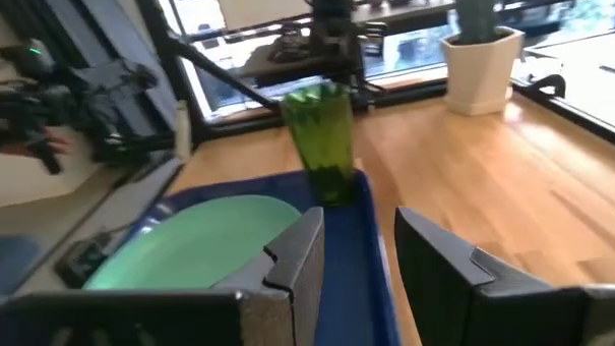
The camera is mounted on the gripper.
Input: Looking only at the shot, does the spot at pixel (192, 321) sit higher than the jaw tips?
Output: No.
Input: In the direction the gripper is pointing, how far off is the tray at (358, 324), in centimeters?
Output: About 14.1cm.
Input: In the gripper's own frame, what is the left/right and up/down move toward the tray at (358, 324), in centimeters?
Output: 1.5cm to the right, then 19.2cm down.
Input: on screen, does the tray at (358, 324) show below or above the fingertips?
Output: Below.
